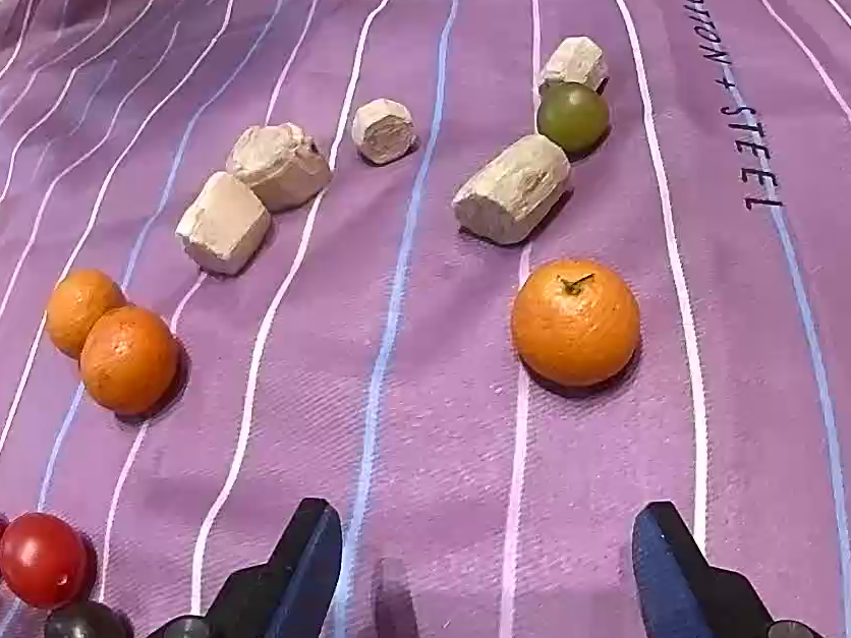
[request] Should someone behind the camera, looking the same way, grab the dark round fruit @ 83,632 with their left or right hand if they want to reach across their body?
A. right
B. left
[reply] A.
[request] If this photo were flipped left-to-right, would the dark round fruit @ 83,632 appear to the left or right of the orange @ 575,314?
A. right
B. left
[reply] A.
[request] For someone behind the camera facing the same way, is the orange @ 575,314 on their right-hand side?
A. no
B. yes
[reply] B.
